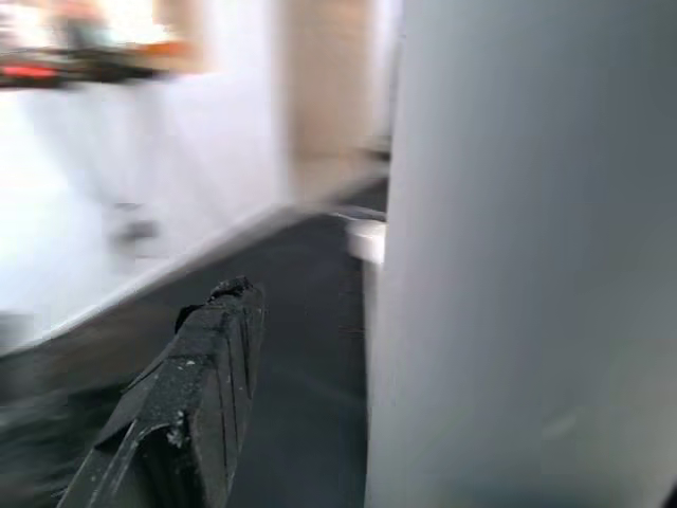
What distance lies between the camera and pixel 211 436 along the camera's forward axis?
6.6cm

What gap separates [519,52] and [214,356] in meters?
0.061

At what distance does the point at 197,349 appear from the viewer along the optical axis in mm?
74

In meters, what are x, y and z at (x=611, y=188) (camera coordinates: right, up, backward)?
(0.022, 0.005, -0.035)

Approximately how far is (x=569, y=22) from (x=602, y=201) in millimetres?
15

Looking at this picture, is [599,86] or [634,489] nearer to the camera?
[599,86]

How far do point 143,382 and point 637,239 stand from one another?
0.070 m

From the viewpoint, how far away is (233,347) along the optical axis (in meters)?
0.079

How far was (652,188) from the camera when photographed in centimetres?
3.5

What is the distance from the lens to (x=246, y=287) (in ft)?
0.336

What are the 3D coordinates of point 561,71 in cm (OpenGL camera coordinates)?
(1.8, 1.4, -3.5)

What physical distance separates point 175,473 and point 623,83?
2.73 inches

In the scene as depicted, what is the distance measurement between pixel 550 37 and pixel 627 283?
22 mm

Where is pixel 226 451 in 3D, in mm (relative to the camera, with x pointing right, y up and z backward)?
(-18, -33, -69)

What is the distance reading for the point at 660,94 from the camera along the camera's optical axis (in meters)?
0.034

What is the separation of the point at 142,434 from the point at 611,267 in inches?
2.40

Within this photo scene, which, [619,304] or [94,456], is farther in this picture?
[94,456]

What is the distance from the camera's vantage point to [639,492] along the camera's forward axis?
5.9 centimetres

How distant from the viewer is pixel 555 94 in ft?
0.115

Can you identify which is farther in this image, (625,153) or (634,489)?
(634,489)

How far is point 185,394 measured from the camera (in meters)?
0.065
